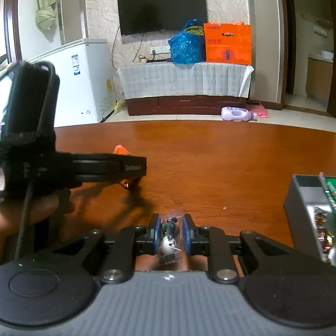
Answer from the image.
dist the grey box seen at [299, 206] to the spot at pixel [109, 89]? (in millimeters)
2232 millimeters
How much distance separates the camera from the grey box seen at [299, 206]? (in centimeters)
15.2 centimeters
